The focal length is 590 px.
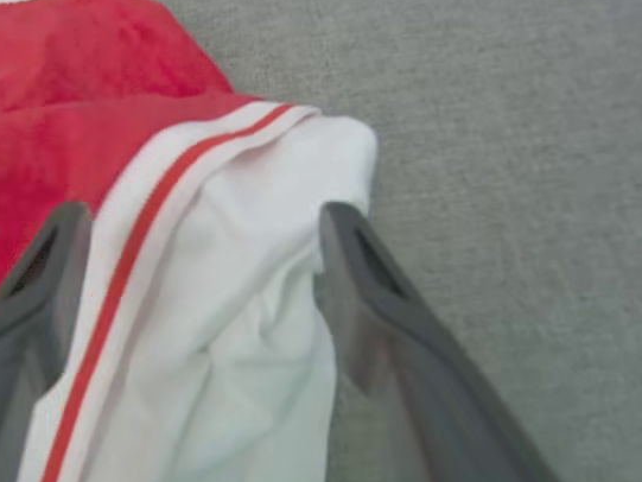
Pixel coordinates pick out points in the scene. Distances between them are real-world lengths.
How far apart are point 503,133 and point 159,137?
9.5 cm

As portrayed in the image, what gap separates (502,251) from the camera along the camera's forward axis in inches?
6.13

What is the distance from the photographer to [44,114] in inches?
4.68

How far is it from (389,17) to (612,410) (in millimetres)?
117

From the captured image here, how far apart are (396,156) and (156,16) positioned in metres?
0.076

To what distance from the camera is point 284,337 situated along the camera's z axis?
0.413 feet

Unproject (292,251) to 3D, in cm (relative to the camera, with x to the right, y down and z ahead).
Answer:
(-0.6, 0.2, 12.2)

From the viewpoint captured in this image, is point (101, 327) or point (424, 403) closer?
point (424, 403)

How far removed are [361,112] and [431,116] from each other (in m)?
0.019

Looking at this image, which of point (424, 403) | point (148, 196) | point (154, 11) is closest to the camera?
point (424, 403)

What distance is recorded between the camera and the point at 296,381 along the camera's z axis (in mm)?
129

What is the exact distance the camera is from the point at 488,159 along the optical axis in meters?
0.163

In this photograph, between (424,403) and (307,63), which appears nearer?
(424,403)

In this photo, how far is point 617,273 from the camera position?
156 millimetres

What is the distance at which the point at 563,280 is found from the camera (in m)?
0.155

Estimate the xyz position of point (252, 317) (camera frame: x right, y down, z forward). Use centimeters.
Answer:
(-1.4, 1.6, 12.2)

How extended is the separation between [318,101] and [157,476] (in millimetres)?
105

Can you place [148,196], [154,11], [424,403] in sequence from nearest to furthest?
[424,403] < [148,196] < [154,11]

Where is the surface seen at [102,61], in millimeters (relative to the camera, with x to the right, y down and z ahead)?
(-58, -48, 144)

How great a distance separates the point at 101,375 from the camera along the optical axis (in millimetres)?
118

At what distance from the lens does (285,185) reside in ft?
0.410

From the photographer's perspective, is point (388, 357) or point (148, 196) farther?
point (148, 196)

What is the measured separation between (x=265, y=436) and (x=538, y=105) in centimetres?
11.3
